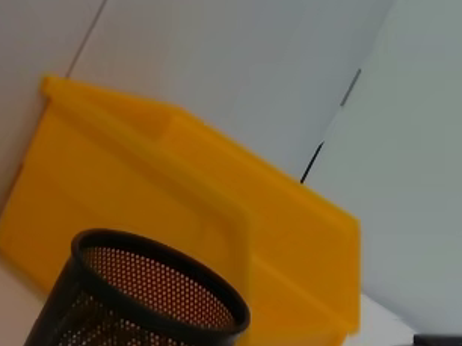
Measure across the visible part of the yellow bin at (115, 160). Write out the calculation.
Actual span ≈ 23.6 cm
Edge pixels: (28, 152), (345, 333)
Span in the image = √((345 - 28)² + (333 - 152)²) = 365 px
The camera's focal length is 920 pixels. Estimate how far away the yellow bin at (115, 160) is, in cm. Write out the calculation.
Distance from the camera = focal length · actual span / span in the image = 920 · 23.6 / 365 = 59.5 cm
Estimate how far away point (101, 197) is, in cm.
56.5
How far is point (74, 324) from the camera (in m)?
0.369
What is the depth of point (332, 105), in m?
0.963
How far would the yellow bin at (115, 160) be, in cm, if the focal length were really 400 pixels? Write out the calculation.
Distance from the camera = focal length · actual span / span in the image = 400 · 23.6 / 365 = 25.9 cm
